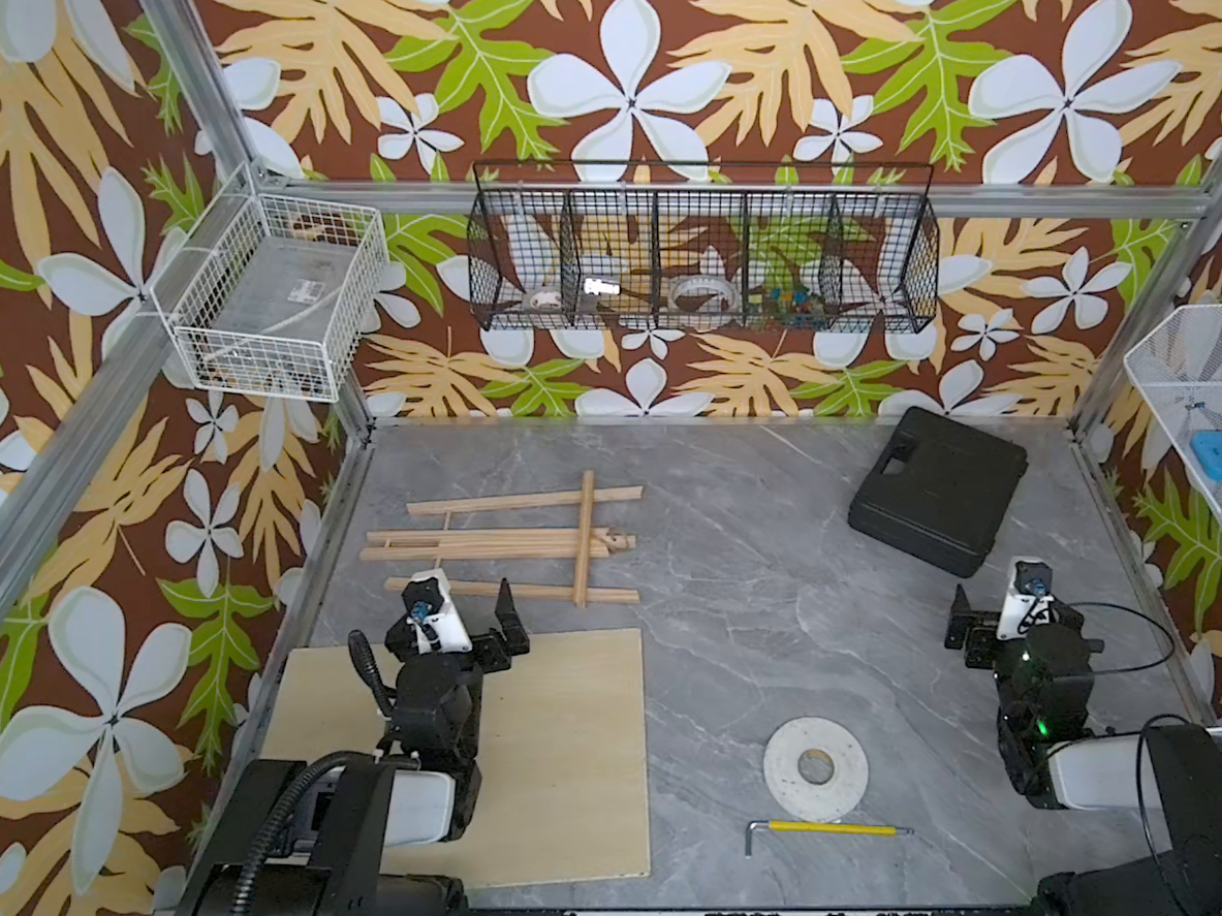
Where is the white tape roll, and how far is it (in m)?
(803, 799), 0.854 m
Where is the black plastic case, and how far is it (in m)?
(937, 475), 1.096 m
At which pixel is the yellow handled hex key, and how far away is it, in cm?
(766, 825), 83.7 cm
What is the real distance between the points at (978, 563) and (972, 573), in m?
0.026
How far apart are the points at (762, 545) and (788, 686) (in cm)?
21.6
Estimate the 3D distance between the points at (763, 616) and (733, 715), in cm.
14.7
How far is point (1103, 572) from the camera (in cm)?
106.4
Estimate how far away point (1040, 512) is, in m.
1.138
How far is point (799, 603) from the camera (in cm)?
102.1
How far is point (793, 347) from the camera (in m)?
1.160
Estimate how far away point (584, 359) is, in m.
1.182
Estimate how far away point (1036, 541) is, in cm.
109.3
